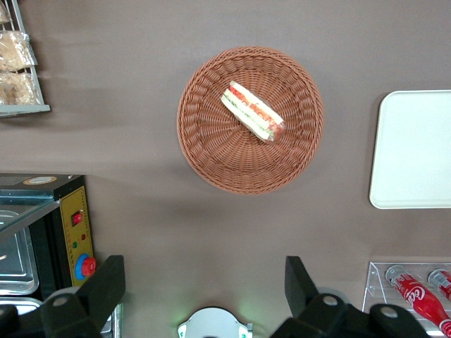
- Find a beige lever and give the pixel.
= Not in this picture
